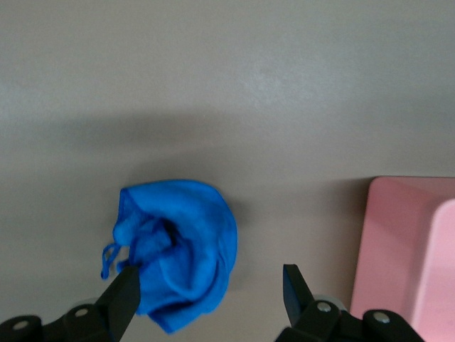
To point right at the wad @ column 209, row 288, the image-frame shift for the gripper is down.
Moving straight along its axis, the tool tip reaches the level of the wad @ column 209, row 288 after nine centimetres.
